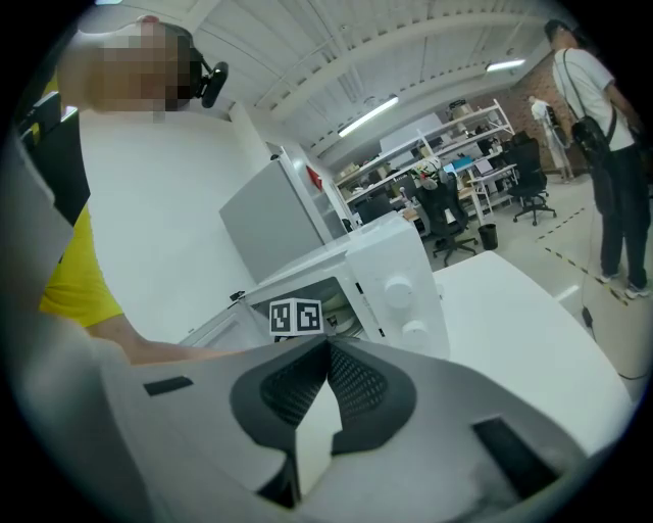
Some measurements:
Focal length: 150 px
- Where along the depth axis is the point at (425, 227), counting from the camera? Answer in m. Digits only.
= 1.783
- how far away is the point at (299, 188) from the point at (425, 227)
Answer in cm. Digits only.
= 180.5
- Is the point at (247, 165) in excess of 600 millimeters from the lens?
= yes
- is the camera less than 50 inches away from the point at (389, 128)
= no
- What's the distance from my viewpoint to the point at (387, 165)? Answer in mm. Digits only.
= 2972
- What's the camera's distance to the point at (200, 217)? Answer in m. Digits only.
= 0.815
